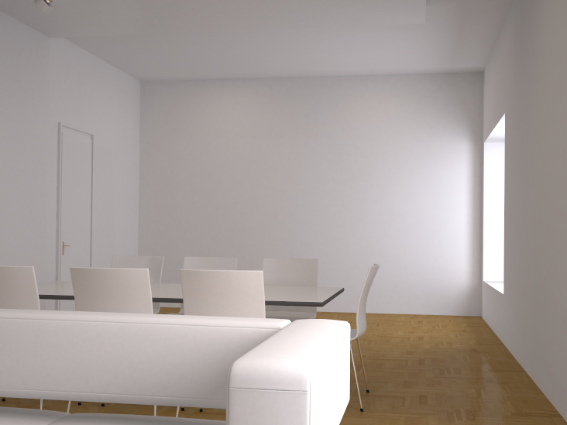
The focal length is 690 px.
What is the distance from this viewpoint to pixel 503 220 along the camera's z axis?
9.46 meters

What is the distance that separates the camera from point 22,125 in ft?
24.1

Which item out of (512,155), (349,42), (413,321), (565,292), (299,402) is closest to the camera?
(299,402)

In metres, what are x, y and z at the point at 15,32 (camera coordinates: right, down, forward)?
(-2.76, -1.85, 7.21)

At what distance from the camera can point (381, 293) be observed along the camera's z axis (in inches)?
392

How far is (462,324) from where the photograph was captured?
28.7ft

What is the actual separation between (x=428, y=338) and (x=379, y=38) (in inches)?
141

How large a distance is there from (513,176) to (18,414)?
17.8 feet

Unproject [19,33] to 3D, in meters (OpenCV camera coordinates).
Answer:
(-2.75, -1.86, 7.30)

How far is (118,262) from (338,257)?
15.2 ft

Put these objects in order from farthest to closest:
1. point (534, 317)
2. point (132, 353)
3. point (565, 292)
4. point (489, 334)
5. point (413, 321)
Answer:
point (413, 321)
point (489, 334)
point (534, 317)
point (565, 292)
point (132, 353)

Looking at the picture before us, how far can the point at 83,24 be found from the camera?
735 cm

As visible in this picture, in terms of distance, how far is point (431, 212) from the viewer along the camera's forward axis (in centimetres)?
987

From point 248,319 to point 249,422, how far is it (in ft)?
2.48

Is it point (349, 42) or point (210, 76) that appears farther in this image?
point (210, 76)

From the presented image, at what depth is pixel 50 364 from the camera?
2167mm

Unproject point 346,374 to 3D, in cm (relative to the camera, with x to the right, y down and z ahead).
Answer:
(19, 49, 205)

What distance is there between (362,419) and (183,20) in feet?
15.3

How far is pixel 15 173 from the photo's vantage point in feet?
23.6

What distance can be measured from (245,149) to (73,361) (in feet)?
27.6

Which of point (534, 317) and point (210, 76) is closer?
point (534, 317)

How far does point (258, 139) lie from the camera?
34.2 feet
